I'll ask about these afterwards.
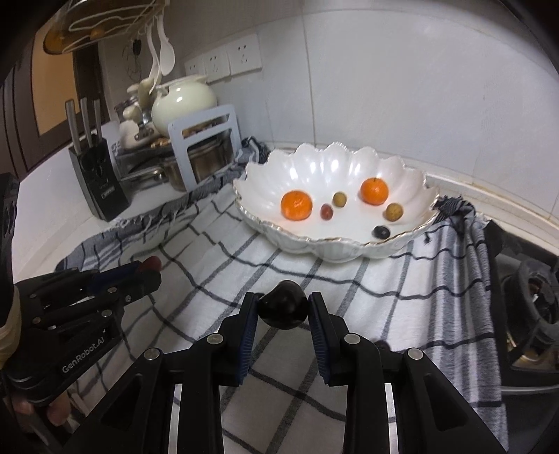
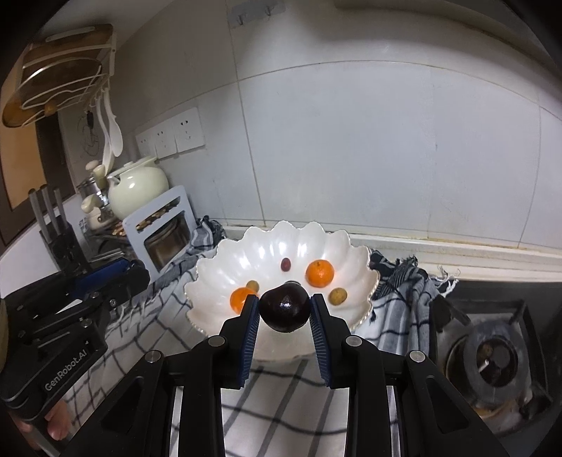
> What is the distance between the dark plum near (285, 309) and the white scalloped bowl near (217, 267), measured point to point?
28.5cm
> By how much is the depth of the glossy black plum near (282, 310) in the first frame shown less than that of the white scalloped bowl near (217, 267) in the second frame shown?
25.7cm
